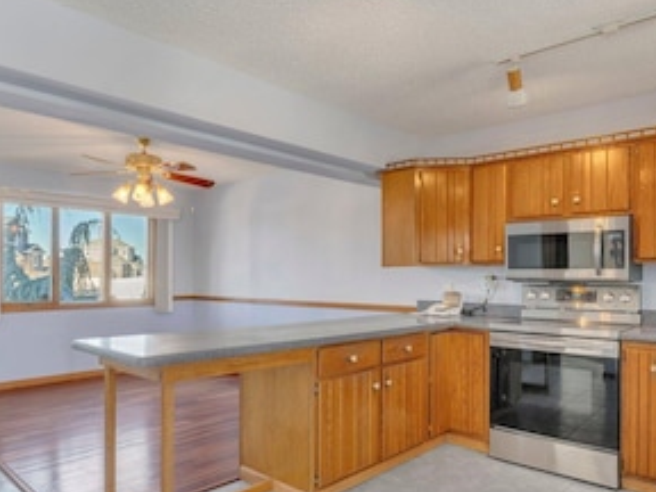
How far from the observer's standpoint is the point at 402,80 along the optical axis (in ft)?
11.4

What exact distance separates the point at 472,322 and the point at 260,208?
3376mm

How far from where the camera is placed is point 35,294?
19.2 feet

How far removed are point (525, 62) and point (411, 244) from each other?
166cm

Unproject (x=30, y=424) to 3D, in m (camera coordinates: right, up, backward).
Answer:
(-2.48, -1.50, -4.23)

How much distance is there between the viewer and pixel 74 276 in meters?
6.20

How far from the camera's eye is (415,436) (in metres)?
3.56

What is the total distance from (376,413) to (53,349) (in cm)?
429

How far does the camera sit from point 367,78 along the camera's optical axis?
343 centimetres

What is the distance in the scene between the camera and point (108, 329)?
637 cm

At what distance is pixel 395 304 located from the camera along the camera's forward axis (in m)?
5.09

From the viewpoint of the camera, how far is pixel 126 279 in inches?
263

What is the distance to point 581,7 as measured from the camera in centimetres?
257

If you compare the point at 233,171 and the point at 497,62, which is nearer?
the point at 497,62

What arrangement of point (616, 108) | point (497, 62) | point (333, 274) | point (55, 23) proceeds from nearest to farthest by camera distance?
point (55, 23) < point (497, 62) < point (616, 108) < point (333, 274)

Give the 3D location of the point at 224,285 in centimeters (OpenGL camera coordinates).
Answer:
(-140, -55, -696)

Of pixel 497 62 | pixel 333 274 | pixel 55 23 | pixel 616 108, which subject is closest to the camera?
pixel 55 23

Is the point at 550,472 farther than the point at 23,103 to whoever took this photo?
Yes

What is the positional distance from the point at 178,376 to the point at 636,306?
3025 millimetres

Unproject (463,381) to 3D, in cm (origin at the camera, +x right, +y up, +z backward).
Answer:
(95, -98, -377)

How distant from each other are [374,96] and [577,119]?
156cm

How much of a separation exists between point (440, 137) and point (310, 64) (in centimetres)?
198

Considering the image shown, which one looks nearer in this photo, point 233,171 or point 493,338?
point 493,338
